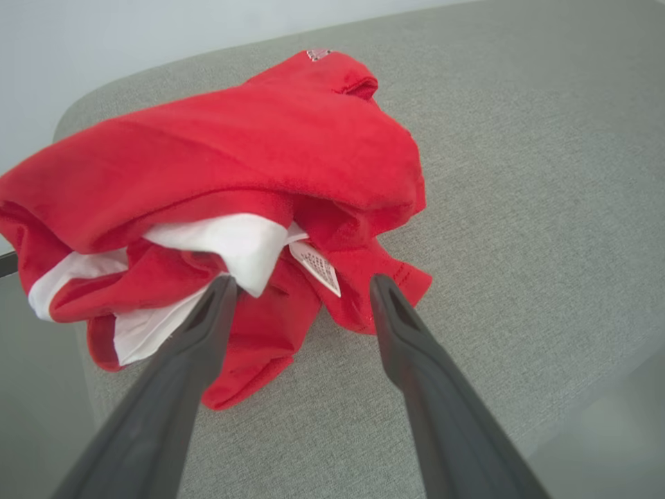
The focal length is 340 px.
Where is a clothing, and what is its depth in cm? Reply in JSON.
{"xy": [233, 146], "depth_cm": 12.4}
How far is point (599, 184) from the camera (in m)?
0.273
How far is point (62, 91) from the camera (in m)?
0.398
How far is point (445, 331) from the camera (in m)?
0.213
